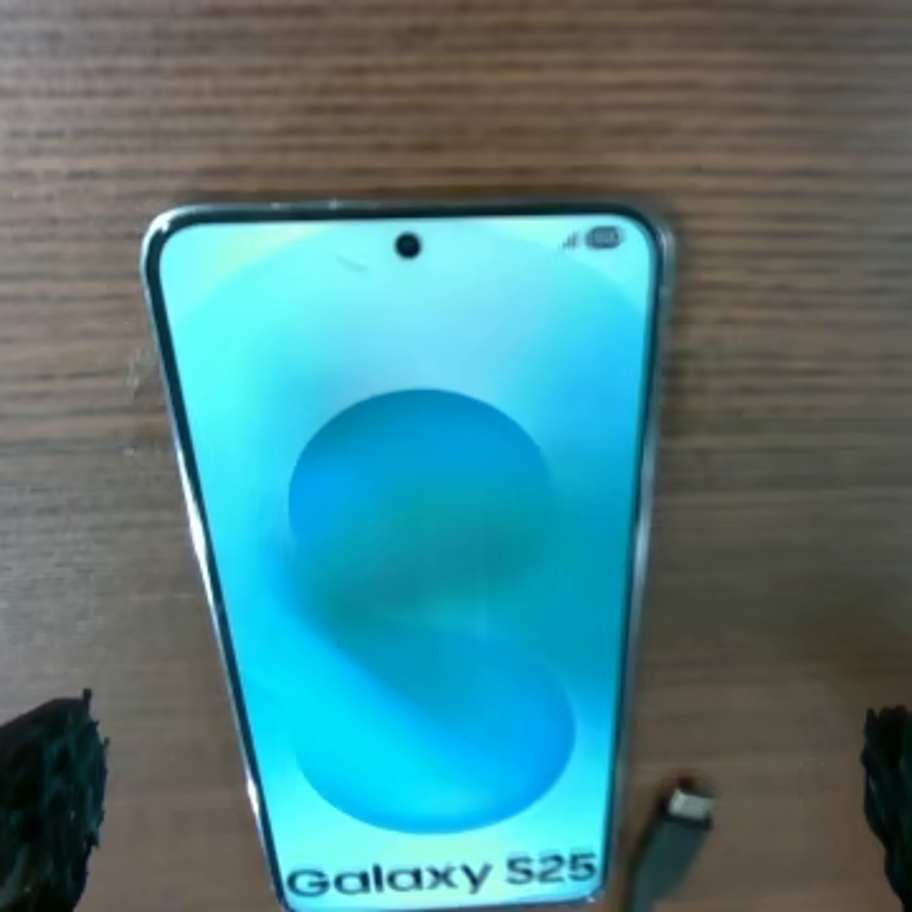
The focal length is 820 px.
Question: Estimate the camera's range to the small rectangular smartphone at (406, 345). Report lengths in cm. Round it.
Answer: 12 centimetres.

Question: Right or left: which way to slide the gripper toward the small rectangular smartphone at (406, 345)?
Answer: Left.

Question: Find how much the small rectangular smartphone at (406, 345) is above or below the end effector axis, per the wrist camera. Report lengths in cm. Round it.
Answer: Up by 4 centimetres.

